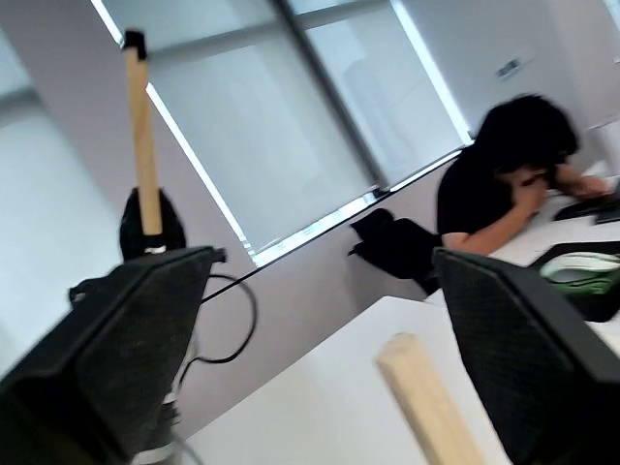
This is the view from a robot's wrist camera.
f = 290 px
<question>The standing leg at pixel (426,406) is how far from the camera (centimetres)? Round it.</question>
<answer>Maybe 20 centimetres.</answer>
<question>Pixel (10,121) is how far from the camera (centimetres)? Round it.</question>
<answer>Maybe 149 centimetres.</answer>
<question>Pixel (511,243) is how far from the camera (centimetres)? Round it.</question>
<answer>Maybe 87 centimetres.</answer>
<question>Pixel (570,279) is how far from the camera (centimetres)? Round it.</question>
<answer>Maybe 58 centimetres.</answer>
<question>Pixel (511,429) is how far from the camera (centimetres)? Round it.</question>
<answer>Maybe 7 centimetres.</answer>
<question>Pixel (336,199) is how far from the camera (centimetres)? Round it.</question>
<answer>Maybe 212 centimetres.</answer>
